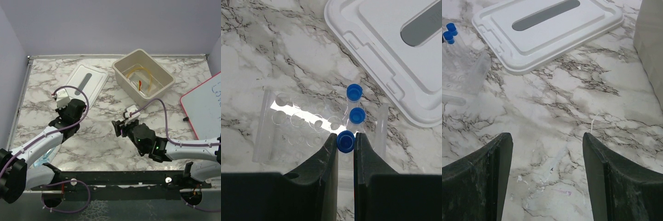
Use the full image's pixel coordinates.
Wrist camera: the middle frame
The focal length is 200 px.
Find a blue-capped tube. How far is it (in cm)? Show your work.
Position in the image: (346, 142)
Edge pixels: (346, 130), (346, 153)
Apparent size = 153 - 130 = 23 px
Real size ~ 1.5 cm
Depth = focal length * real size / apparent size = 200 * 1.5 / 23 = 13.0 cm
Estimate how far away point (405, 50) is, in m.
0.25
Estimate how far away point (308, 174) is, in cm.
7.3
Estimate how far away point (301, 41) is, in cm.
25.8
